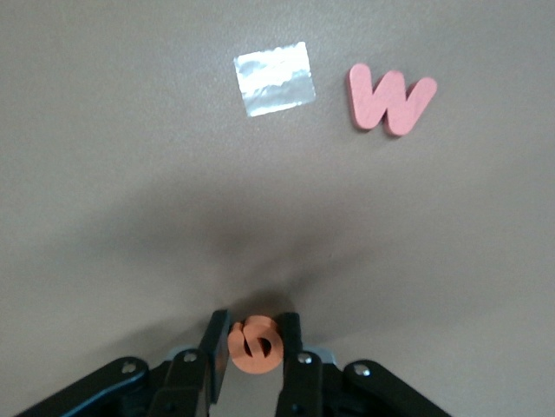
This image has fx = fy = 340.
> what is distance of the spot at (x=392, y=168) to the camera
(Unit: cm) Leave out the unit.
14.8
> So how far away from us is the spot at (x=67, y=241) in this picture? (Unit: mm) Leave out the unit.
150
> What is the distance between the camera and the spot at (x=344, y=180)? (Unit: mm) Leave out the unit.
149
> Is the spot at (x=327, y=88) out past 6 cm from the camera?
Yes
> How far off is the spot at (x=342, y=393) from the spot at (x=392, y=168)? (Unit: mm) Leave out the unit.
92
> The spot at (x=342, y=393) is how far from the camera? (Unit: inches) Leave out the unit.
4.2
